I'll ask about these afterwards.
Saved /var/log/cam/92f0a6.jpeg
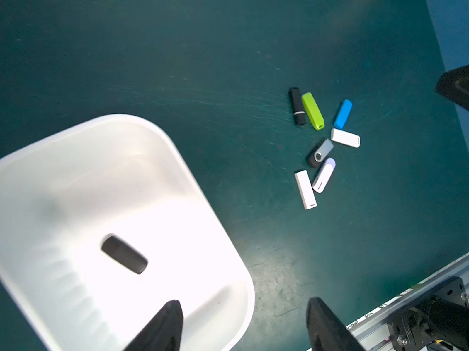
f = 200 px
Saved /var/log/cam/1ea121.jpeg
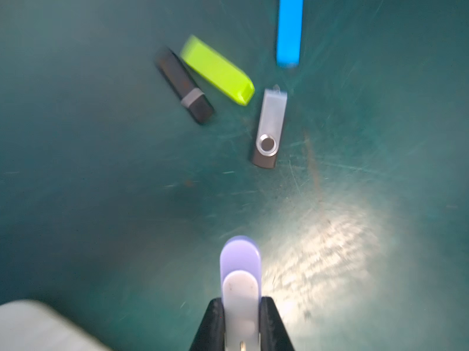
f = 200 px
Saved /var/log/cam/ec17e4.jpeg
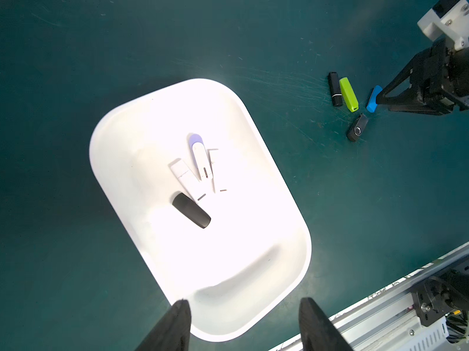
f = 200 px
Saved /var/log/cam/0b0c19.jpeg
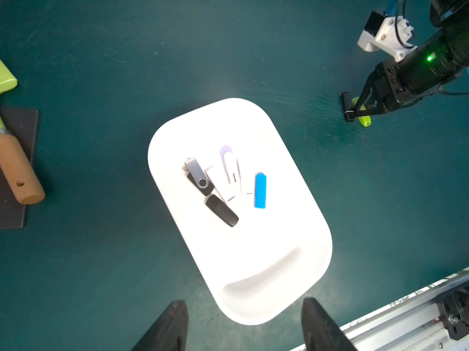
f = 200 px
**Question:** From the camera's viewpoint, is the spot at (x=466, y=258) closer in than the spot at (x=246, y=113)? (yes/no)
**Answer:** no

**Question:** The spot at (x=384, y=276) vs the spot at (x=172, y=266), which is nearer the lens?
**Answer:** the spot at (x=172, y=266)

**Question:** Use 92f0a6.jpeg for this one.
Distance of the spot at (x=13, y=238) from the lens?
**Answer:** approximately 174mm

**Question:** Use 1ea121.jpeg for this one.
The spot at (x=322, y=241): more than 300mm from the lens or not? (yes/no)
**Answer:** no

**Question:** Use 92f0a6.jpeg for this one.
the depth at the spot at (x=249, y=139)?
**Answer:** approximately 291mm

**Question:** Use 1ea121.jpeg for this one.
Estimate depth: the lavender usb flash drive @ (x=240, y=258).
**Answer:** approximately 81mm

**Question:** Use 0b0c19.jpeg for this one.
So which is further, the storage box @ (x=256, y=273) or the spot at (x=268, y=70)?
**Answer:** the spot at (x=268, y=70)

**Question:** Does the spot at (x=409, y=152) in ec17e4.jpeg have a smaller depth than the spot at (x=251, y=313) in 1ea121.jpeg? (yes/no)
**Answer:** no

